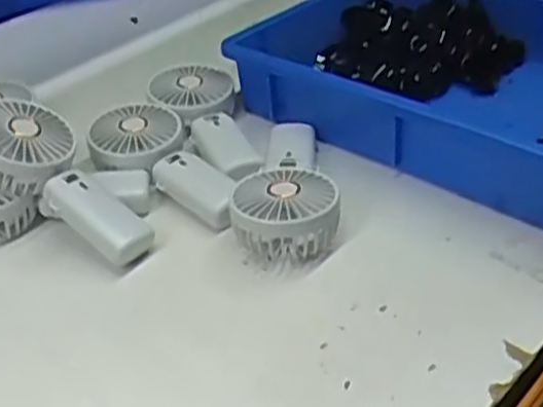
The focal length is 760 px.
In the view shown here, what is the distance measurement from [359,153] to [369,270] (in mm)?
175

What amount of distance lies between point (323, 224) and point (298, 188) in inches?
1.52

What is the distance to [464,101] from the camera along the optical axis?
2.680 feet

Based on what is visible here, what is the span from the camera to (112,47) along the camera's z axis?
3.706 ft

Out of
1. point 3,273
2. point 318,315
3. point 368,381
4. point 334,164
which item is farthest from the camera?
point 334,164

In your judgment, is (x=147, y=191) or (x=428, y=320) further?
(x=147, y=191)

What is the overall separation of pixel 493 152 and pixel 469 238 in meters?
0.074

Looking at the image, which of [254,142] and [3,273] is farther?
[254,142]

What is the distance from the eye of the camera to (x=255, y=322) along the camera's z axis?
22.10 inches

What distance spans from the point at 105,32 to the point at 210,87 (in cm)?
37.8

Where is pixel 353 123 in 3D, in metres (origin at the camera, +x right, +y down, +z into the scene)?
(0.077, -0.075, 0.714)

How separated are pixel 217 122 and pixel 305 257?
208mm

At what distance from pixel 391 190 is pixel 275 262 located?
5.80 inches

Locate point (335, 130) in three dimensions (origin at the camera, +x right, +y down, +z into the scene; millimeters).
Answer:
(63, -72, 742)

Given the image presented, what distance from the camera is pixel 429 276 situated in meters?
0.598

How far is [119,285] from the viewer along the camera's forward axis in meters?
0.617

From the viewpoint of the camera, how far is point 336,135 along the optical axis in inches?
29.40

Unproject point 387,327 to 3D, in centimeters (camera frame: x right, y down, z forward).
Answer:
(8.6, 9.2, 56.5)

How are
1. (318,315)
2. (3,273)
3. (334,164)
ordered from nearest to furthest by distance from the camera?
(318,315), (3,273), (334,164)

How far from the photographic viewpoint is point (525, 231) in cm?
63.7

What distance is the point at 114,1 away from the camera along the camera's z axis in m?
1.080

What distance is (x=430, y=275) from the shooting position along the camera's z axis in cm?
59.9
